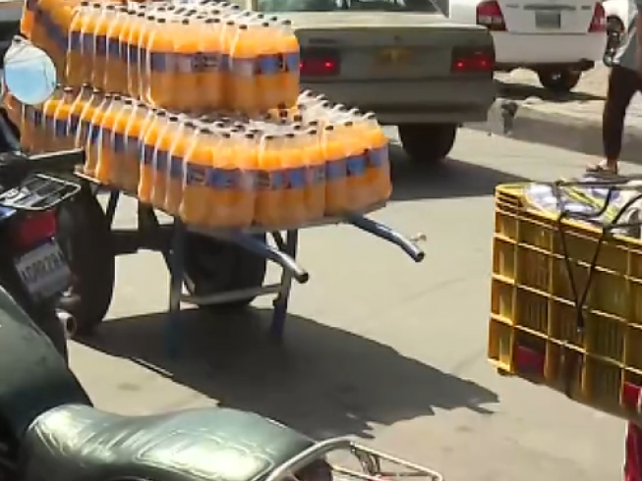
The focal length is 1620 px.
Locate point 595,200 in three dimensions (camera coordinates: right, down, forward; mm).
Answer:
(589, -85, 3454)

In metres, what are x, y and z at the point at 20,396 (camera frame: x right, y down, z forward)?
(-0.65, 0.34, 3.58)

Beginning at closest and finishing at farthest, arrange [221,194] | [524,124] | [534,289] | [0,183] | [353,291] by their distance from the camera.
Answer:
1. [534,289]
2. [0,183]
3. [221,194]
4. [353,291]
5. [524,124]

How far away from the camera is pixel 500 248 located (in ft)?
11.9

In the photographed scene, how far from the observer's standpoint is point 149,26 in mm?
6808

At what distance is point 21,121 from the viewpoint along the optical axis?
751cm

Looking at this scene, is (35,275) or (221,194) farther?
(221,194)

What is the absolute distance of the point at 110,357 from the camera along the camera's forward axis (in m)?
6.97

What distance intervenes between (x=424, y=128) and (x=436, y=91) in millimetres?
795

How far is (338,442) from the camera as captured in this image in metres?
3.06

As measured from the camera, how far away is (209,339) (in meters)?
7.25

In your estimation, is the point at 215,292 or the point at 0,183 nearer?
the point at 0,183

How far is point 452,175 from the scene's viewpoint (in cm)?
1174

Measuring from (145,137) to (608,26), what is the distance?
1253cm

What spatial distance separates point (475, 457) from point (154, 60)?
2157 mm

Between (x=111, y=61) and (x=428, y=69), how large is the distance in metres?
4.37

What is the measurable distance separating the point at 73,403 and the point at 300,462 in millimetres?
795

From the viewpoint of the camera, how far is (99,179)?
6.91 metres

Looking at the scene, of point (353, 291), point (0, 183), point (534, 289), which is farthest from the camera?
point (353, 291)

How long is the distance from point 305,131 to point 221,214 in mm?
505

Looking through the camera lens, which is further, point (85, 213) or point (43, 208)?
point (85, 213)

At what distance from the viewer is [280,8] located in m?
11.2

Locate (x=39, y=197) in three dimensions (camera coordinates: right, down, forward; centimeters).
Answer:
(-83, -13, 490)
